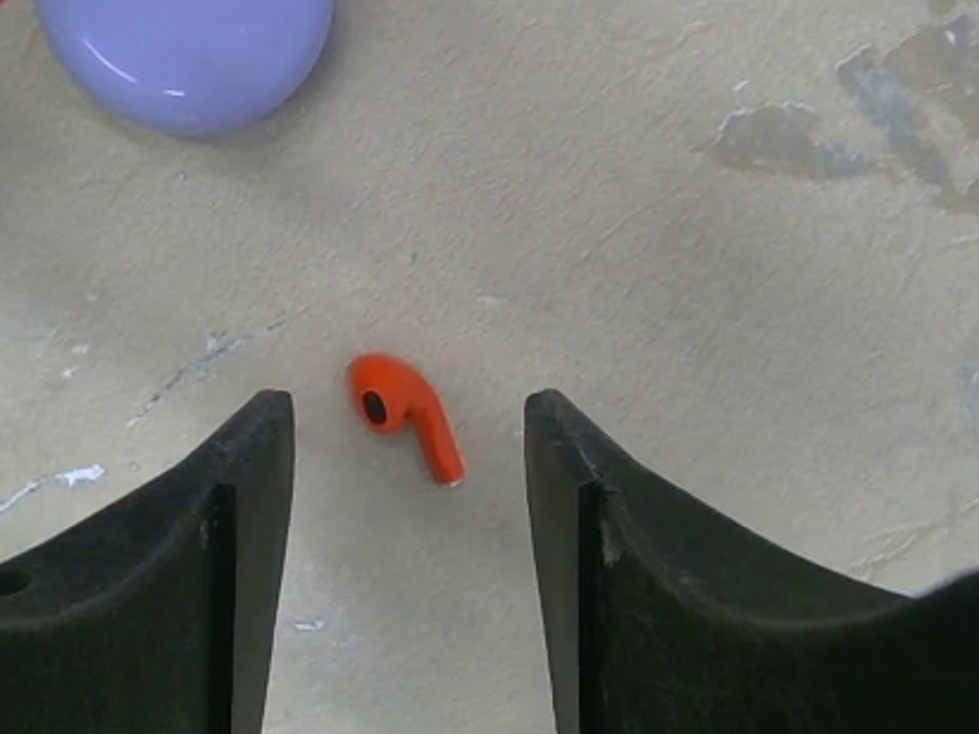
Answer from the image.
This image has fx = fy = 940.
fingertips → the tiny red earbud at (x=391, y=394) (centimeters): 3.1
